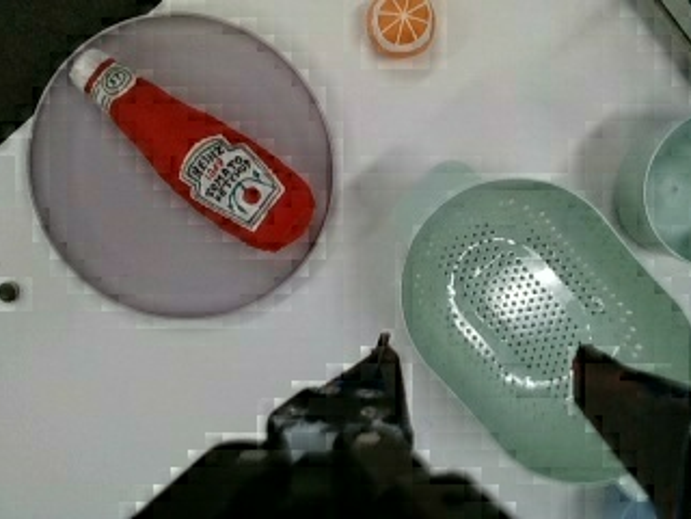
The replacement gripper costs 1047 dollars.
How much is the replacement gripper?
1047 dollars
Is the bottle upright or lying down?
The bottle is lying down.
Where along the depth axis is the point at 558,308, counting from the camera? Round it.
Approx. 53 centimetres
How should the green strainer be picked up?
Grip it gently by the rim.
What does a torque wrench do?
It tightens a bolt or nut to a set torque.
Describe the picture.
A red Heinz ketchup bottle rests on a round greyish plate on a white surface, near an orange slice, a green strainer and a green cup, with dark gripper jaws in the foreground.
